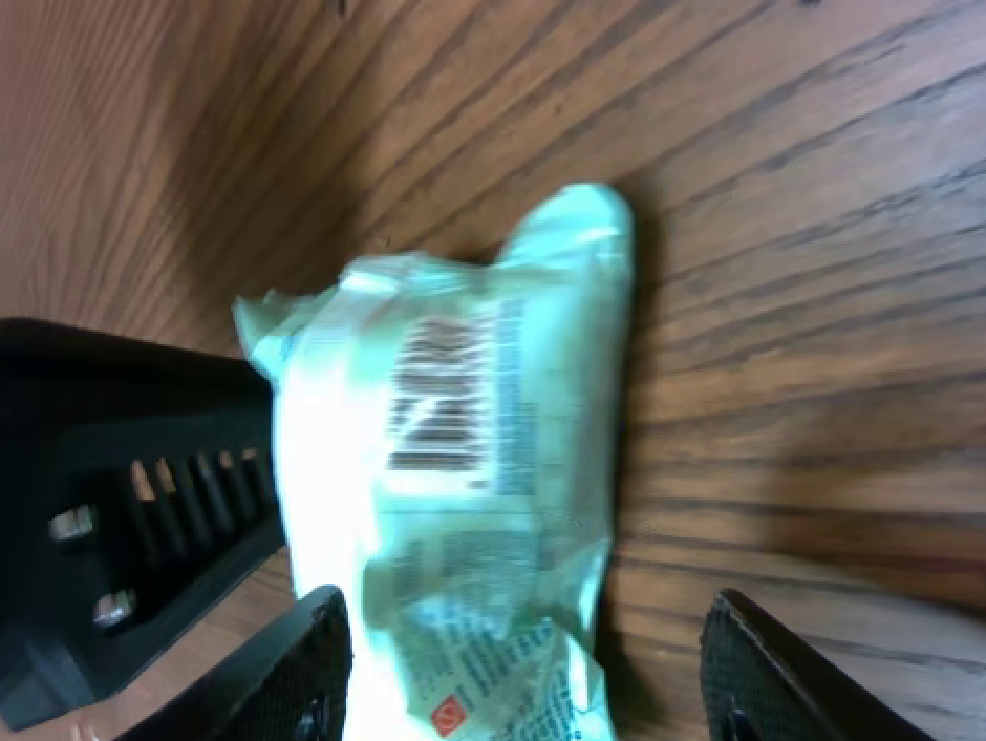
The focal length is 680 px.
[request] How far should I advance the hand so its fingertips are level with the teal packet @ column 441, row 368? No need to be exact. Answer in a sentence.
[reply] To be level with the teal packet @ column 441, row 368, the gripper must still advance 2 centimeters.
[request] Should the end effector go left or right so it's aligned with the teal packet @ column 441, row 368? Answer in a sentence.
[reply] Aligning the TCP with the teal packet @ column 441, row 368 requires a shift to the left.
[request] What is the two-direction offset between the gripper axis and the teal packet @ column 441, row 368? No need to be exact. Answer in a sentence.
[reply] The alignment correction needed for the teal packet @ column 441, row 368 in gripper coordinates is 1 centimeter left and 3 centimeters up.
